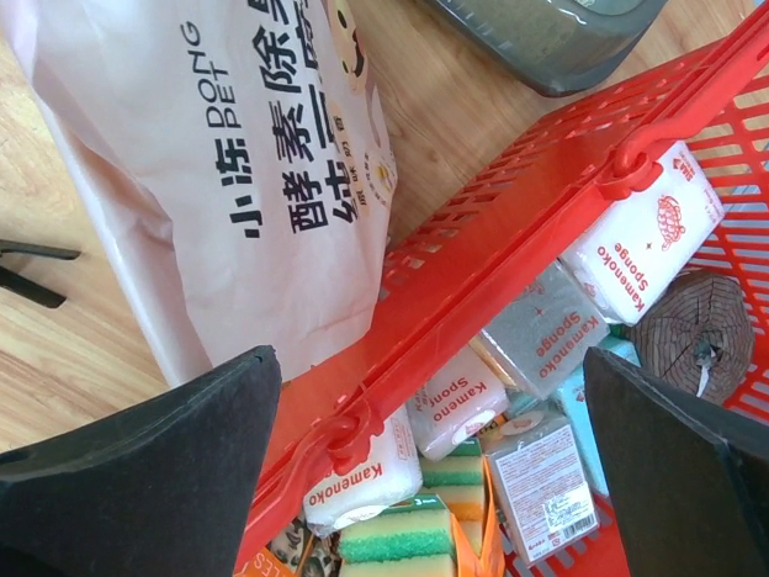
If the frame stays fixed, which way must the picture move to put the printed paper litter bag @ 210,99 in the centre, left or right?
Right.

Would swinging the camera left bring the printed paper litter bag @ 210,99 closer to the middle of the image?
Yes.

